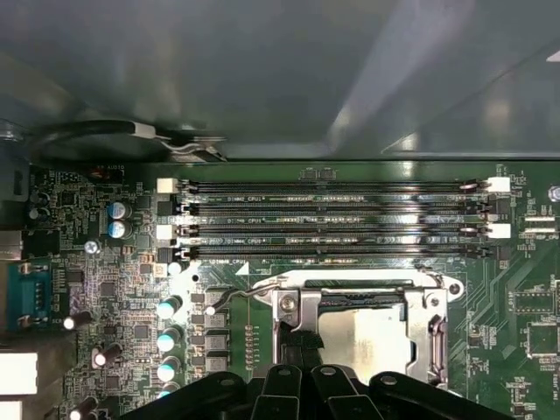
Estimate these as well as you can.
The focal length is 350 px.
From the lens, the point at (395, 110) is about 4.0 in away.
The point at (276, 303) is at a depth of 6.5 in.
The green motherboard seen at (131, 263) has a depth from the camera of 6.7 in.
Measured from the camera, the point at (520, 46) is 2.5 in away.
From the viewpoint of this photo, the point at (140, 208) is 6.7 in away.
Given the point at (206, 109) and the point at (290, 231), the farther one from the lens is the point at (290, 231).
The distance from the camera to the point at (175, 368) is 6.4 in.
